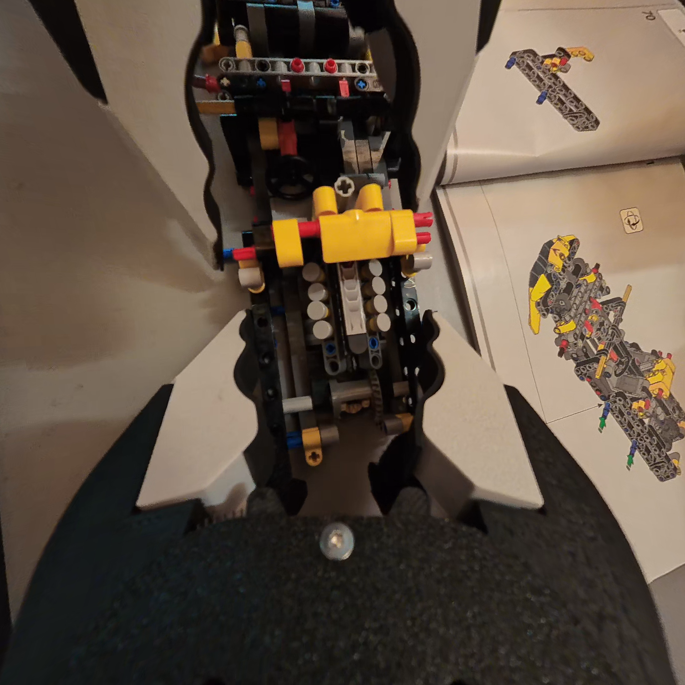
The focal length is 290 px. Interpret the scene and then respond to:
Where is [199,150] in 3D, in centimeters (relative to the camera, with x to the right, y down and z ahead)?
(-4.3, -5.7, 8.6)

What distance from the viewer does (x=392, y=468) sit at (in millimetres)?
151

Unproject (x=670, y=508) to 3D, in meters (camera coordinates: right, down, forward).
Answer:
(0.205, 0.104, 0.180)

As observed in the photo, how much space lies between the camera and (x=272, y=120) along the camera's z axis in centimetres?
12.5

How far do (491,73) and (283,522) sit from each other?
0.821ft

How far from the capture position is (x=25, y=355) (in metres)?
0.132

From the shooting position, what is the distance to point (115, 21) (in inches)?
2.49

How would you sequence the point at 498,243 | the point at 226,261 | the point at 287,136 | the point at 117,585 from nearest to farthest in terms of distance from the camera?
1. the point at 117,585
2. the point at 287,136
3. the point at 226,261
4. the point at 498,243

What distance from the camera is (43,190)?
13.9 cm

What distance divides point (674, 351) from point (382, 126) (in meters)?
0.235

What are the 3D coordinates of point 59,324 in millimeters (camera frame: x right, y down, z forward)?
(-133, -9, 135)

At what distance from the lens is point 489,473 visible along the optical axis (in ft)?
0.211

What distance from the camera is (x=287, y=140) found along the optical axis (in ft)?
0.414

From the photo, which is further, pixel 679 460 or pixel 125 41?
pixel 679 460

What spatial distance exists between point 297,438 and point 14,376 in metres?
0.132

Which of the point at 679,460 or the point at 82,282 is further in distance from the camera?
the point at 679,460

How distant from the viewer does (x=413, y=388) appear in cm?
14.1

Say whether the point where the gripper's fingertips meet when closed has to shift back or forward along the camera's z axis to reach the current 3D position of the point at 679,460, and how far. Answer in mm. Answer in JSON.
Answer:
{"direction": "forward", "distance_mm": 32}

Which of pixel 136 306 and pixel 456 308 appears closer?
pixel 136 306

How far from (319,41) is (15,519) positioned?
0.265 metres

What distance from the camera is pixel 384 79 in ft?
0.386

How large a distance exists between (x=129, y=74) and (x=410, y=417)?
14.9cm

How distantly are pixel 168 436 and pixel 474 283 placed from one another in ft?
0.545

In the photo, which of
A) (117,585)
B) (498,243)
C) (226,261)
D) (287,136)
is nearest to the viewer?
(117,585)

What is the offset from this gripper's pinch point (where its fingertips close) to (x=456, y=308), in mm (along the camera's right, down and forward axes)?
(68, -5, 18)

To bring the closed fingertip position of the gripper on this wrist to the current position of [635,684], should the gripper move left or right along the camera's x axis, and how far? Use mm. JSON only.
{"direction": "right", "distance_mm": 40}

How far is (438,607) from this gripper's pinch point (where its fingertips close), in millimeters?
124
